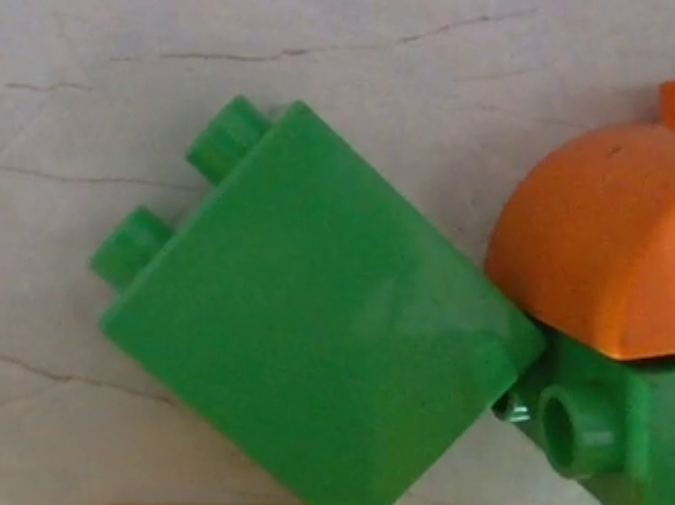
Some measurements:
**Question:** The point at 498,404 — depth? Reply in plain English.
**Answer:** 0.098 m.

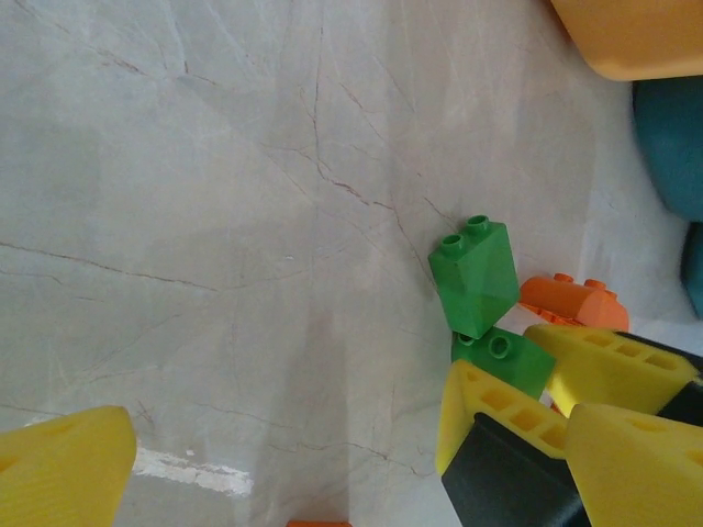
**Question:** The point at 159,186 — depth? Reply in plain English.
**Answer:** 0.112 m.

